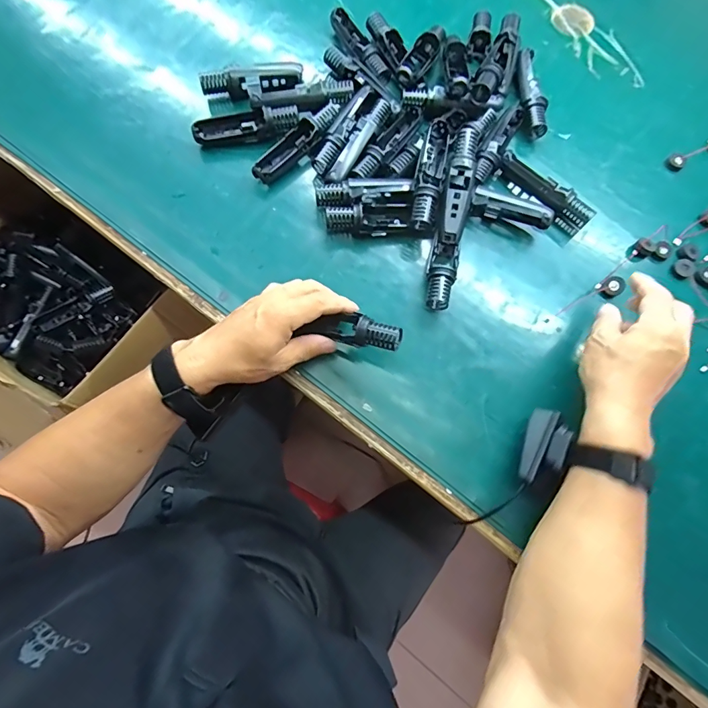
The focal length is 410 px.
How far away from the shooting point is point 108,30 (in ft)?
1.74

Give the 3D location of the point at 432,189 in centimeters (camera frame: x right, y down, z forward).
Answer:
(8.3, -17.3, 43.2)

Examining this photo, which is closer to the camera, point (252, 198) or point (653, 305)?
point (653, 305)

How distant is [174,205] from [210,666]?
1.429 ft

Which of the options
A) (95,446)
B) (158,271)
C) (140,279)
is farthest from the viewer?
(140,279)

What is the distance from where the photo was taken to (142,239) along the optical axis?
1.516 ft

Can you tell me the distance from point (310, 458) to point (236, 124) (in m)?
0.84

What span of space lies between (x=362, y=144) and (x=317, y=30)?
205mm

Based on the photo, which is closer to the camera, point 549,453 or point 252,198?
point 549,453

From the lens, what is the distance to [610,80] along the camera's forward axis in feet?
1.74

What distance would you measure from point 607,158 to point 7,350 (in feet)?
2.79

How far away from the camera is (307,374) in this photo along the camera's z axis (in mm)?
422

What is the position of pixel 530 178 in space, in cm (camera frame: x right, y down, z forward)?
(19.9, -19.8, 46.2)

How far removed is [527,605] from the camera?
31.6 centimetres

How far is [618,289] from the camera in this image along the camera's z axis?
17.50 inches

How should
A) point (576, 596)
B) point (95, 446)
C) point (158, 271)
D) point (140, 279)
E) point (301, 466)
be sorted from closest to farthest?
1. point (576, 596)
2. point (95, 446)
3. point (158, 271)
4. point (140, 279)
5. point (301, 466)

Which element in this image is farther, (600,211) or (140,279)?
(140,279)

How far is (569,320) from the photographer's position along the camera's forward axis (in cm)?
44.7

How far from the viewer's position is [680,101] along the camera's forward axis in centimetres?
52.2

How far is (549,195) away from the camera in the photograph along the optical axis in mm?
454

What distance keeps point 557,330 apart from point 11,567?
1.651 feet

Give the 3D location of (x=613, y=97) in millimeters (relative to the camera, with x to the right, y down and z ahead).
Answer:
(332, -328, 525)

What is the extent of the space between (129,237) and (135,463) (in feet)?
0.83
